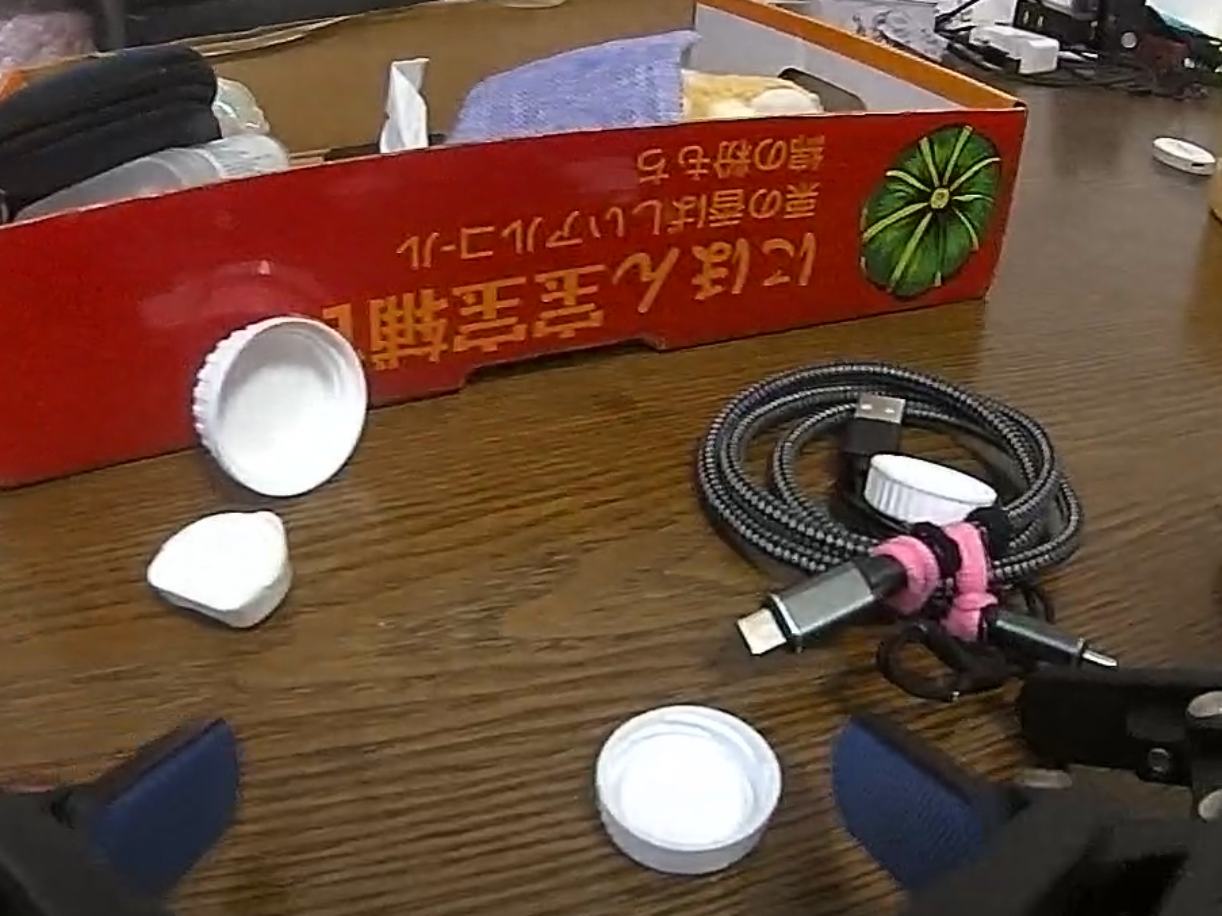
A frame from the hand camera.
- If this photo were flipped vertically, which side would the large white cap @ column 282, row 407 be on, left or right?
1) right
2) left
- 2
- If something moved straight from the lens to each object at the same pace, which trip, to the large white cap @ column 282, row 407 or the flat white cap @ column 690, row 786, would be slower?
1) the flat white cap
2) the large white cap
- 2
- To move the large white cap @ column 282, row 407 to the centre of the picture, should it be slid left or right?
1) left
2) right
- 2
